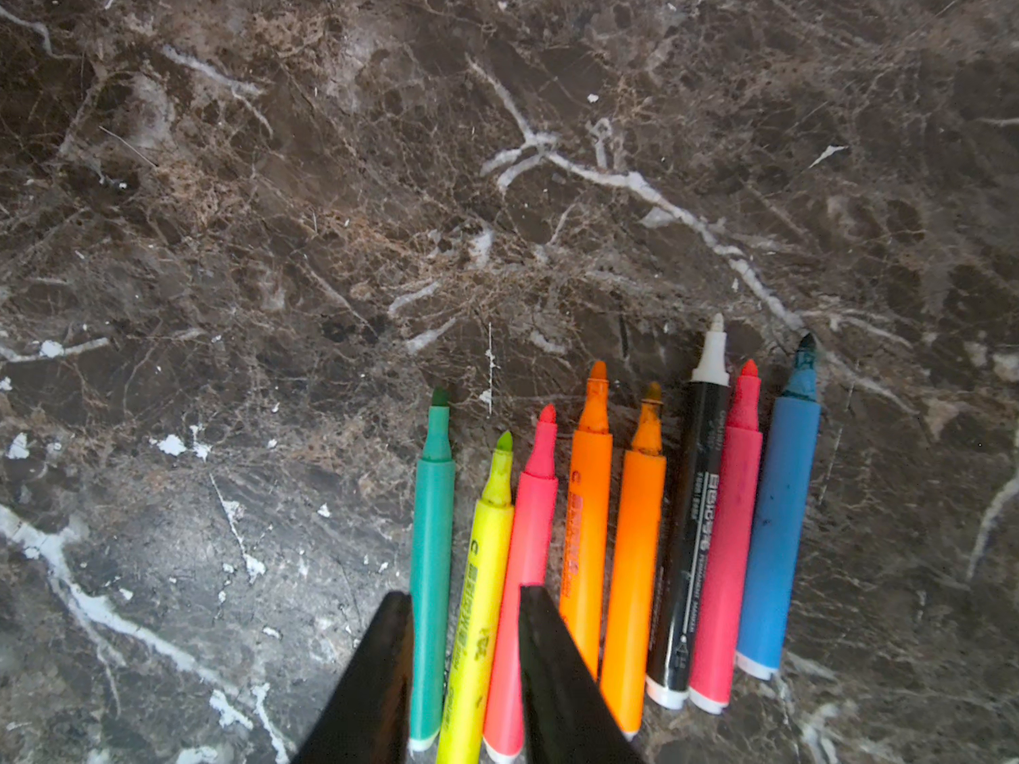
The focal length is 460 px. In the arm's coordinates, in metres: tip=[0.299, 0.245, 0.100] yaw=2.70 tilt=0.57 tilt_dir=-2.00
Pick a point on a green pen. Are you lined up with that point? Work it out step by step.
Green pen: pixel (431, 514)
Spot straight below the gripper: (468, 519)
Offset right in the picture ~ -0.014 m
Offset up in the picture ~ 0.003 m
Picture right, in the arm's axes = (cos(yaw), sin(yaw)) = (cos(2.70), sin(2.70)) = (-0.904, 0.427)
Picture up, in the arm's axes = (-sin(yaw), cos(yaw)) = (-0.427, -0.904)
Move = offset right * picture right + offset up * picture up = -0.014 * (-0.904, 0.427) + 0.003 * (-0.427, -0.904) = (0.011, -0.009) m
Target = tip + move = (0.299, 0.245) + (0.011, -0.009) = (0.310, 0.236) m
Distance to move = sqrt(0.011**2 + (-0.009)**2) = 0.014 m
Lined up (within 0.02 m)? 0.014 < 0.02, so yes
